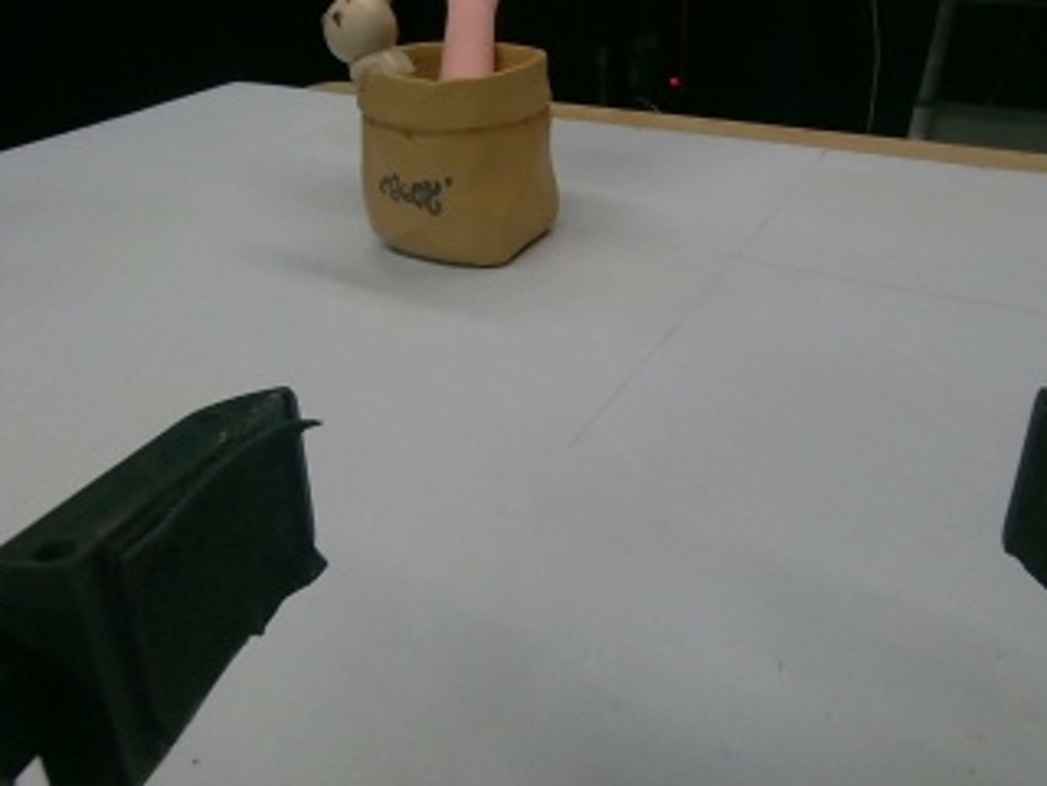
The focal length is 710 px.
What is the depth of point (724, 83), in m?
1.697
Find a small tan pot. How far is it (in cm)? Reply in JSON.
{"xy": [459, 152], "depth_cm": 27.1}
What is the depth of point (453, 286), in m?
0.290
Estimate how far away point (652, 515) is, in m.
0.184
